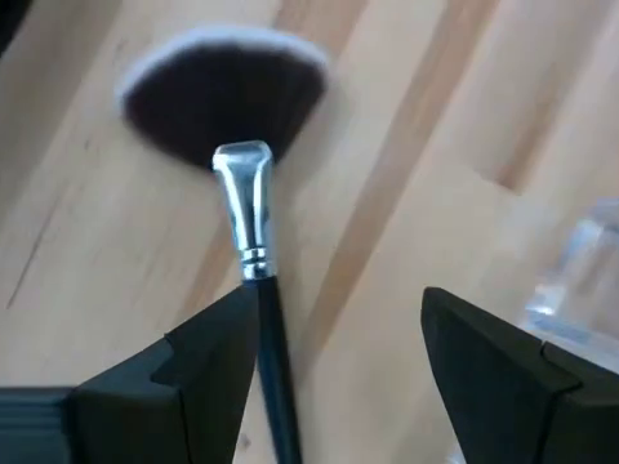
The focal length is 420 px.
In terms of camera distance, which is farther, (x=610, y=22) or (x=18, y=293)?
(x=610, y=22)

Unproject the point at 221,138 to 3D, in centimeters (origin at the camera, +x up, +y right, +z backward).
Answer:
(3.3, -3.1, -14.8)

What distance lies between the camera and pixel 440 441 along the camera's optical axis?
6.36 inches

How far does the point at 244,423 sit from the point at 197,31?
0.141 meters

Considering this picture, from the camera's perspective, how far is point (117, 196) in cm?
14.4

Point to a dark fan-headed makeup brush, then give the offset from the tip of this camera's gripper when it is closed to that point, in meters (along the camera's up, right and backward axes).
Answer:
(240, 193), offset (0.033, -0.034, -0.034)

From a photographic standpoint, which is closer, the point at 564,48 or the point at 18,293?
the point at 18,293

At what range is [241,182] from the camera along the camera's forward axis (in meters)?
0.144

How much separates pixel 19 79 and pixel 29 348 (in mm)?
91

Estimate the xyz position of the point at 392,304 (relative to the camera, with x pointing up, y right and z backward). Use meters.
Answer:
(-0.028, 0.032, -0.158)

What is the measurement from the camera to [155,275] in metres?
0.146

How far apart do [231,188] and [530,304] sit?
0.126 m

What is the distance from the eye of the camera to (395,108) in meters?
0.157

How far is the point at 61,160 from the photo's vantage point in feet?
0.462

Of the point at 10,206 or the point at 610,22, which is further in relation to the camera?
the point at 610,22

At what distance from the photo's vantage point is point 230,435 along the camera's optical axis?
81 millimetres

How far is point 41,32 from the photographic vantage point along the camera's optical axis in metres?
0.139

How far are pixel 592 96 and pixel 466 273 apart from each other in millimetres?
91
